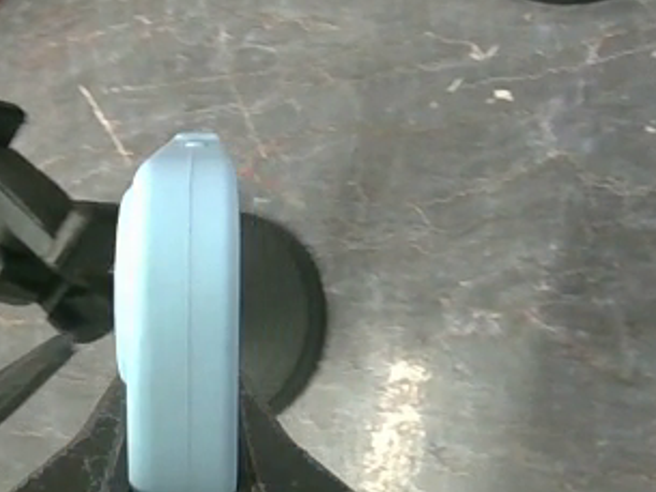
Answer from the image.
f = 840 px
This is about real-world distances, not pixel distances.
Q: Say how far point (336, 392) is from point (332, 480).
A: 31.3 cm
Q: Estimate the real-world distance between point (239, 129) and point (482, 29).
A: 13.2 cm
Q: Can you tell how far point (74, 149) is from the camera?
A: 49.9 cm
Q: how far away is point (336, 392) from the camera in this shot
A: 40.4 cm
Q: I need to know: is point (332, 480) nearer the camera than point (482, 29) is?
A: Yes
